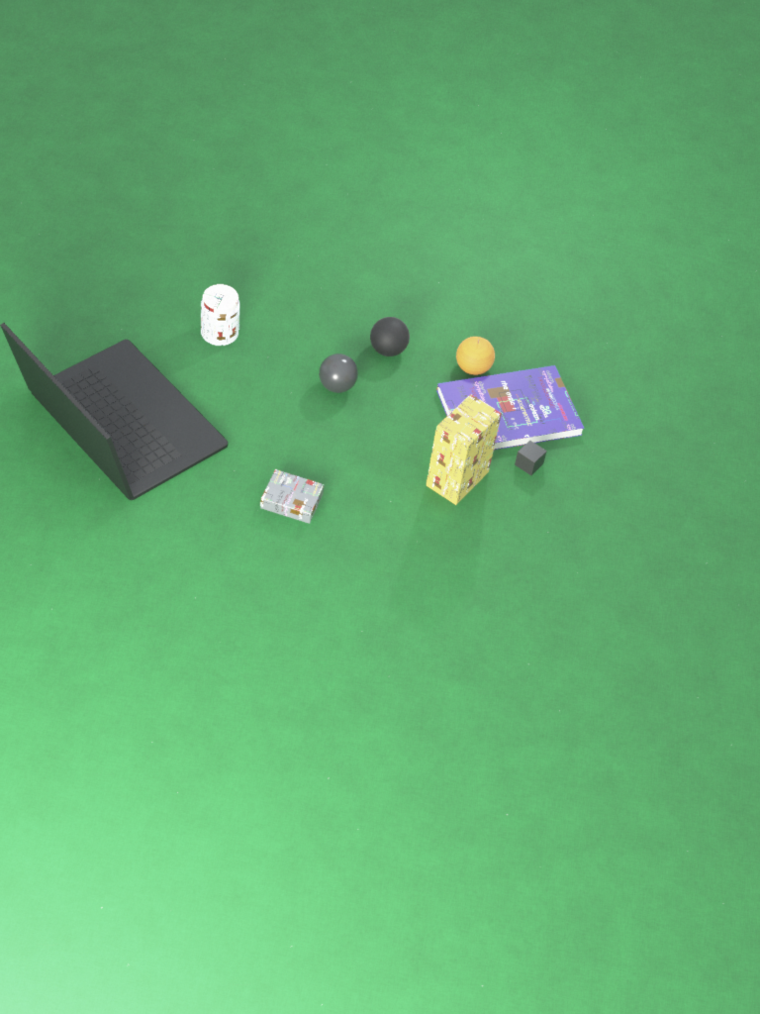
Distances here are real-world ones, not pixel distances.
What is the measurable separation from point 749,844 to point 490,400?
94.2 centimetres

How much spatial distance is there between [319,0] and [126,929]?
2.258 meters

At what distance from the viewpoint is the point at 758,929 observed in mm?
2511

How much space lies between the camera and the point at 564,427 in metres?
3.066

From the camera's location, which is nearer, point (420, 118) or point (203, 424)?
point (203, 424)

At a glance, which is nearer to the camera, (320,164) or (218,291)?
(218,291)

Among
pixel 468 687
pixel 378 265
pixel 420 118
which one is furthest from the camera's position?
pixel 420 118

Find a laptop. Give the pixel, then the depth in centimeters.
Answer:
[127, 412], 300.3 centimeters

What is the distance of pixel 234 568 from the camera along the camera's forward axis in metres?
2.830

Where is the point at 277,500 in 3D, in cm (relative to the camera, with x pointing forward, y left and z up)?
(289.3, 17.6, 1.1)

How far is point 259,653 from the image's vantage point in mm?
2732

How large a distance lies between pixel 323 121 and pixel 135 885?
177.3 cm

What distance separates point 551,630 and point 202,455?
0.684 metres

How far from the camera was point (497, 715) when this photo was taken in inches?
106.29

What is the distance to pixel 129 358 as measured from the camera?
121.41 inches

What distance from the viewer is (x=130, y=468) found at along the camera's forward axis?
2925 millimetres

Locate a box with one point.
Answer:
(292, 496)

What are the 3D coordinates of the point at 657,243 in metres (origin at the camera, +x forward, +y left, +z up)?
(3.425, -0.564, 0.536)

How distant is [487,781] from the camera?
2624 mm
